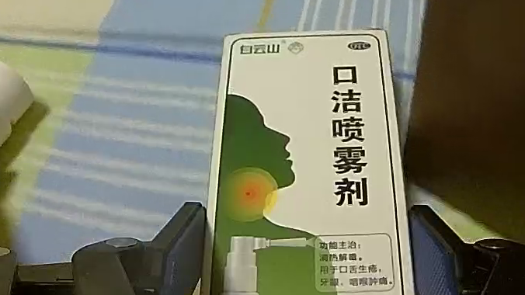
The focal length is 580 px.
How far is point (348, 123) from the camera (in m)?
0.150
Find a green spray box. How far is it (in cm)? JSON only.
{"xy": [306, 282], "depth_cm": 12.6}
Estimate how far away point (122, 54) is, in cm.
23.2
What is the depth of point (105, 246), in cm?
9.6
